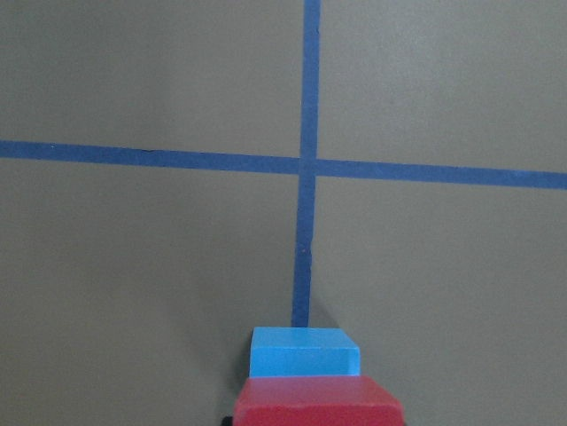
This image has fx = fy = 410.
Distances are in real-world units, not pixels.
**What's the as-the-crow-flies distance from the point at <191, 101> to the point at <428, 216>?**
Looks like 15.3 centimeters.

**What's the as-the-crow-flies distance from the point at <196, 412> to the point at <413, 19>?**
Looks like 26.0 centimeters.

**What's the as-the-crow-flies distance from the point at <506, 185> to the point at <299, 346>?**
Looks like 15.7 centimeters.

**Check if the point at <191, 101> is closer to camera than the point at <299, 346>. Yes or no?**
no

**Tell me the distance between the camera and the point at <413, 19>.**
About 24.8 centimeters from the camera.

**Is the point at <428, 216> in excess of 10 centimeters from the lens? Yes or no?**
yes

